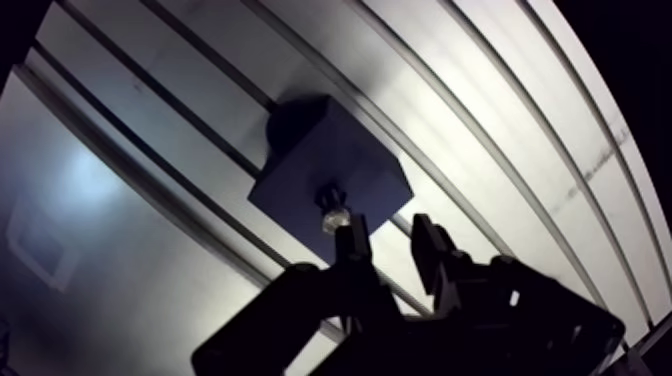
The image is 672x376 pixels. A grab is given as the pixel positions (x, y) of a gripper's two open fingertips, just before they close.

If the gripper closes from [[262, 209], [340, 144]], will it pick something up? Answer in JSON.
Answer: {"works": false, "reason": "misses"}

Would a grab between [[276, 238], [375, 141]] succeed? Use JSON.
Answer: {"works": true}

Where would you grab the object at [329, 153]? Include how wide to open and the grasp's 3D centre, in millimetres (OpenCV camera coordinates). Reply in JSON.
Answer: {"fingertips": [[248, 175], [332, 231]], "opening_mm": 72, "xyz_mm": [-21, 8, 270]}

